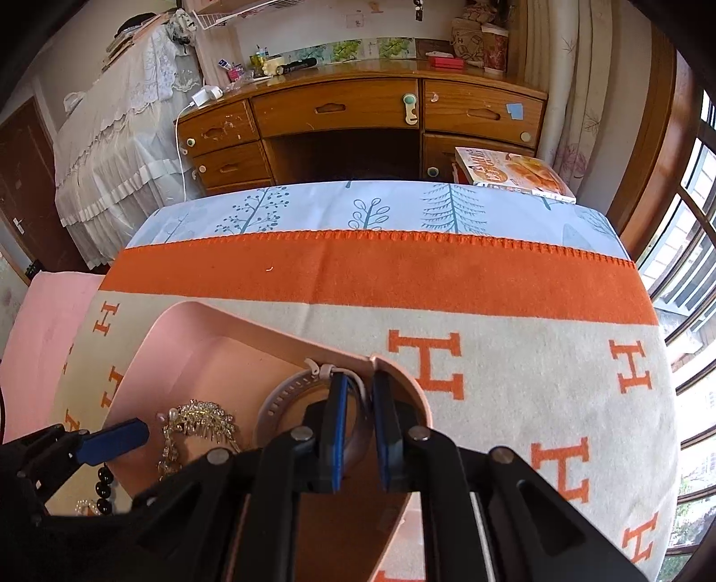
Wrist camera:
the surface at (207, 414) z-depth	5.8 in.
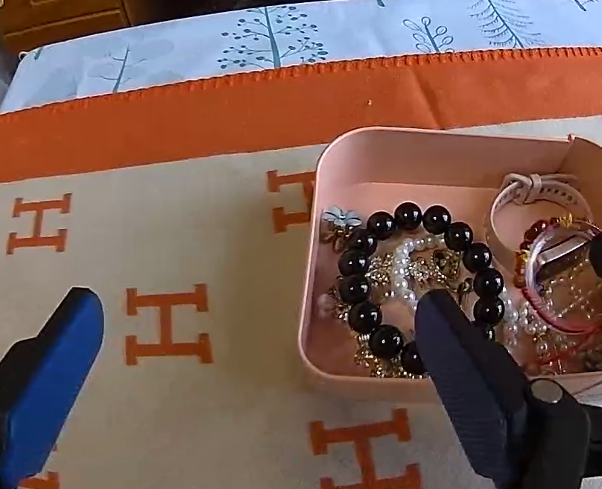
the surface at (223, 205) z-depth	10.5 in.
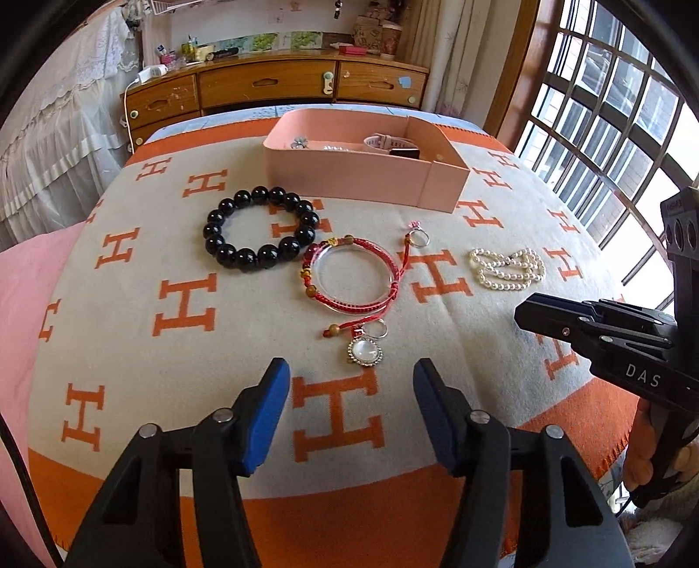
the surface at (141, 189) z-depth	8.8 in.
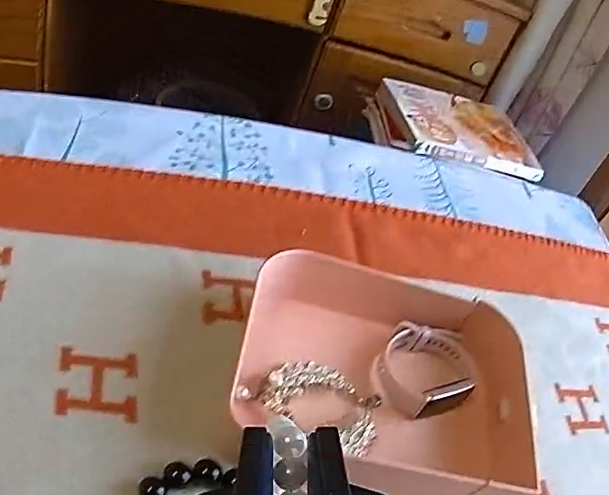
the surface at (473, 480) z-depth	10.5 in.
